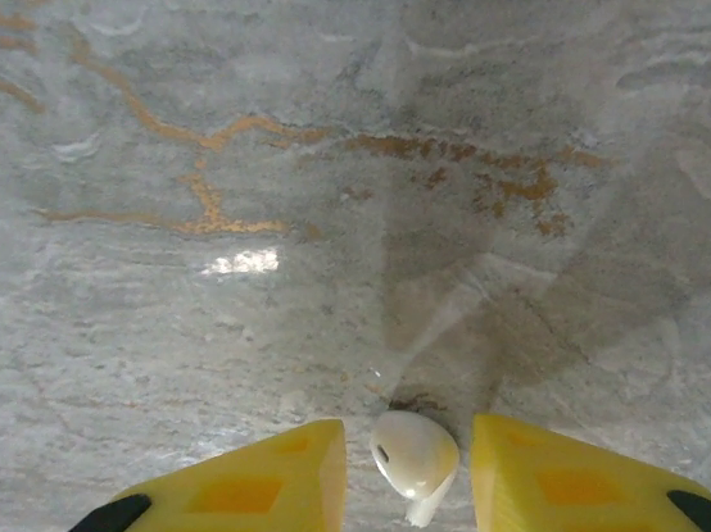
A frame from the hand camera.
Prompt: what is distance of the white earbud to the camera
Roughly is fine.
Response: 9 cm

